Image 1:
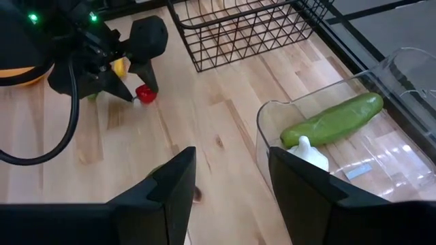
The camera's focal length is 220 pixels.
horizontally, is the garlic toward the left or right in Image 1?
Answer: right
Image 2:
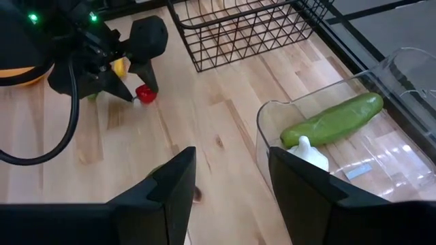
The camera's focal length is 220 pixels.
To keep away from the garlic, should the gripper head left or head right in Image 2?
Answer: left
